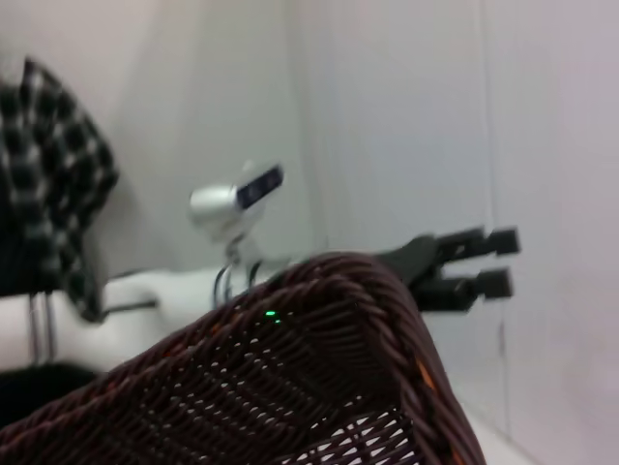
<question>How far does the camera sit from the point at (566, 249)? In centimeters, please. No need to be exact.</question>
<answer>Roughly 58 cm from the viewpoint.</answer>
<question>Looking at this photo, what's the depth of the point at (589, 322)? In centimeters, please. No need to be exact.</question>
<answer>About 57 cm.</answer>
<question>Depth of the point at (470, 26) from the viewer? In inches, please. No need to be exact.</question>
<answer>It's roughly 26 in from the lens.</answer>
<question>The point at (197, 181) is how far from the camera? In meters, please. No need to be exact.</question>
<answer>I'd estimate 1.09 m.</answer>
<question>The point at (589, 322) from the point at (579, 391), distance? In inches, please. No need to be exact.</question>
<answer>That's roughly 3 in.</answer>
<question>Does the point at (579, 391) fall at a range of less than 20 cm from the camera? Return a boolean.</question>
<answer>false</answer>
